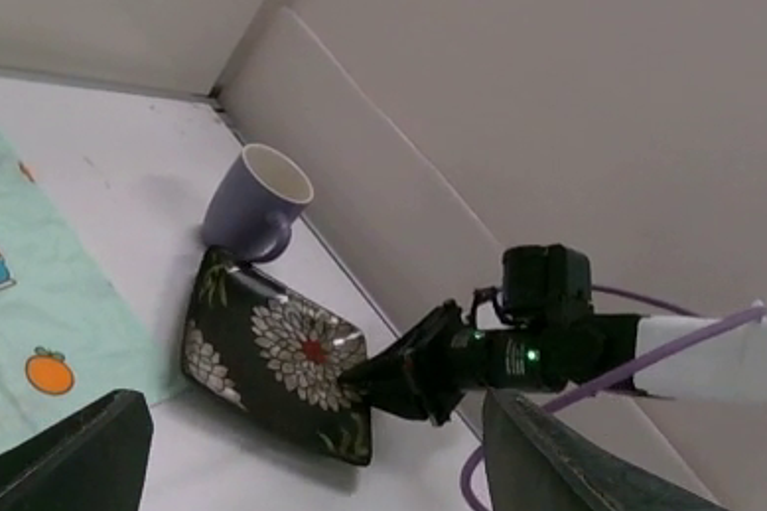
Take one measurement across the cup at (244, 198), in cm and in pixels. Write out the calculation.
Actual span ~ 7.8 cm
Opposite edges: (219, 185), (290, 223)
Span in the image = sqrt((290 - 219)**2 + (223 - 185)**2) = 81 px
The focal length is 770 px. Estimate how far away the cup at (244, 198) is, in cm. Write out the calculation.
Depth = focal length * actual span / span in the image = 770 * 7.8 / 81 = 74.1 cm
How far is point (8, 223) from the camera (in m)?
0.62
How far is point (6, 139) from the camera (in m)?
0.69
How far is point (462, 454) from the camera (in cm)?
81.1
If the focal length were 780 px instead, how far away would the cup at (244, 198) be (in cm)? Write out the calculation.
Depth = focal length * actual span / span in the image = 780 * 7.8 / 81 = 75.1 cm
